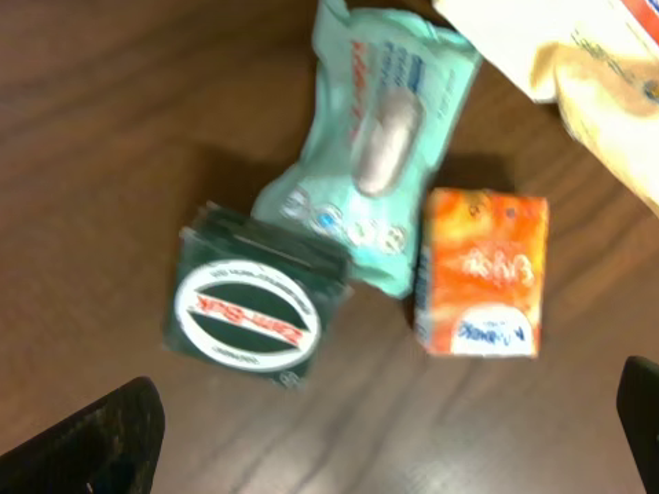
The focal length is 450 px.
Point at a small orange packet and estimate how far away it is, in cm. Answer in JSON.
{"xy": [484, 234], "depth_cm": 19.2}
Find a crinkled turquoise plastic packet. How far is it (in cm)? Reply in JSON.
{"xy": [399, 65], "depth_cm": 17.6}
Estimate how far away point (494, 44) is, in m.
0.185
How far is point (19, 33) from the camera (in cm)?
17.7
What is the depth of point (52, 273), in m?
0.187
